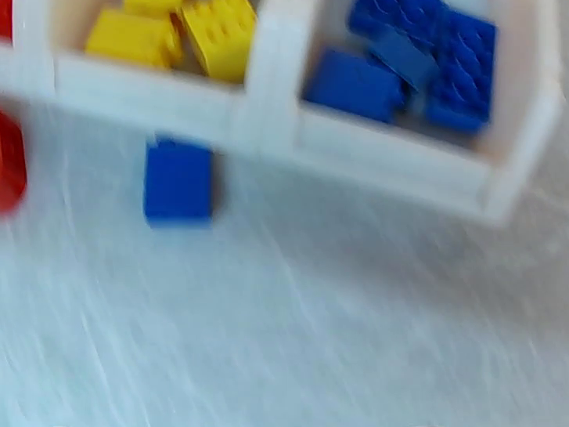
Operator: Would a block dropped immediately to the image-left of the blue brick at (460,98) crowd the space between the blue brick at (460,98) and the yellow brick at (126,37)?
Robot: yes
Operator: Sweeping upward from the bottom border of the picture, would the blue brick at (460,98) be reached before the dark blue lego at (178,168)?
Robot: no
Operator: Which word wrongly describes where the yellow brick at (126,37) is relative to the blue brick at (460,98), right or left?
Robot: right
